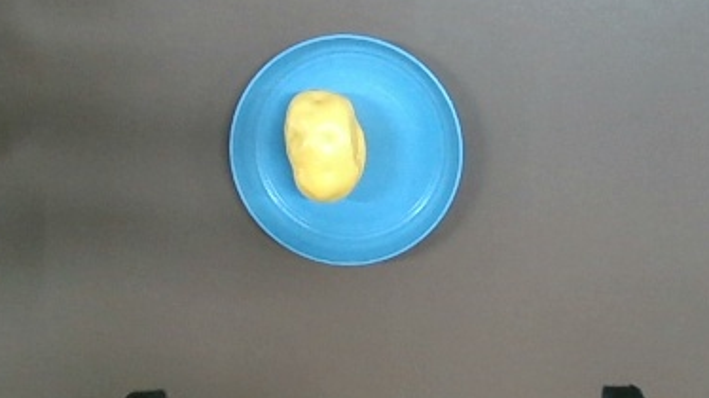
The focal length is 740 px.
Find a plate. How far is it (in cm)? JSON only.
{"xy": [406, 188], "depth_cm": 64.1}
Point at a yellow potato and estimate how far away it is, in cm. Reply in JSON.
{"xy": [323, 131], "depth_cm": 58.4}
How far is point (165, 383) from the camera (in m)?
0.686
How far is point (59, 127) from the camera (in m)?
0.653
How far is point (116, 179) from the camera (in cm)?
65.9
